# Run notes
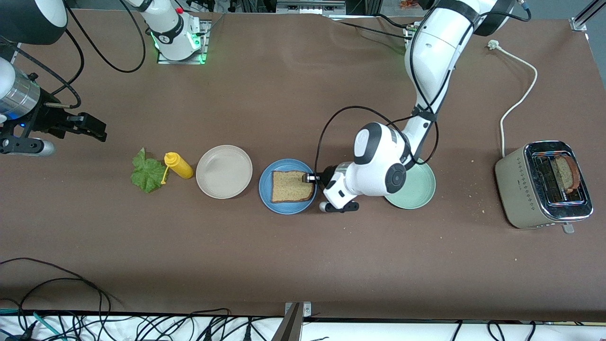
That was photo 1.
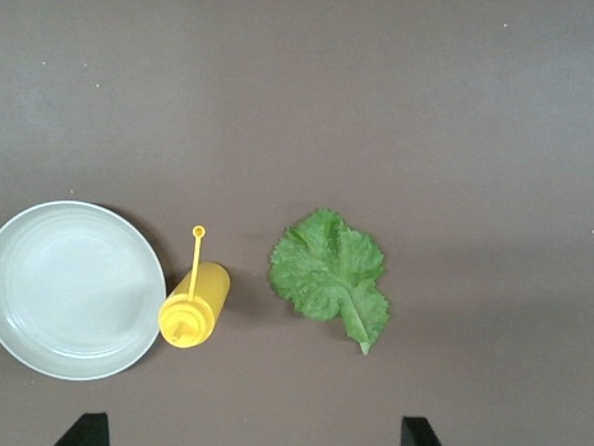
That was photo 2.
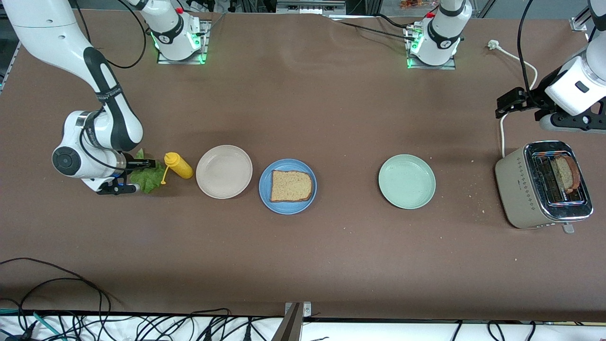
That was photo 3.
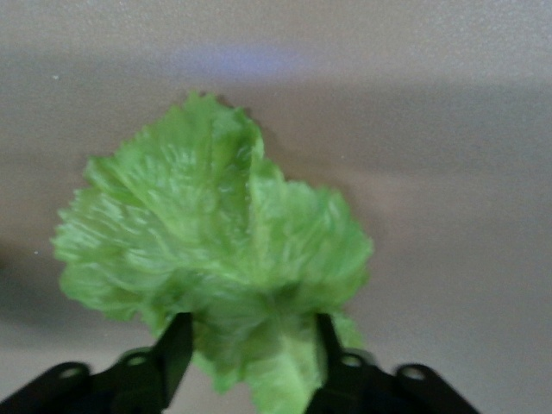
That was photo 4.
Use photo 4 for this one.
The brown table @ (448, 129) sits 4.8 inches from the camera.
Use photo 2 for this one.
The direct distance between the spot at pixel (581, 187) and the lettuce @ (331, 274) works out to 11.7 inches.
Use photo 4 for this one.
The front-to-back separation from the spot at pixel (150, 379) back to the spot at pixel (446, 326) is 2.3 inches.
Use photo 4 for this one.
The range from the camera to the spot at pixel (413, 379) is 4.0 inches.
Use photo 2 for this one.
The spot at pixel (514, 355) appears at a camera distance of 22.7 inches.
